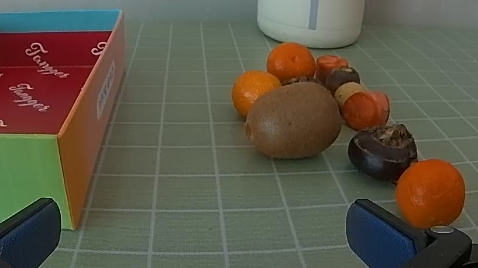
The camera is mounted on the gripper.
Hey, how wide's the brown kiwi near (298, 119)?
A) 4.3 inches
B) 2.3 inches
B
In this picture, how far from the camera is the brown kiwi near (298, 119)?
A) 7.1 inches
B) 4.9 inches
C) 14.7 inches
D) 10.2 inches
D
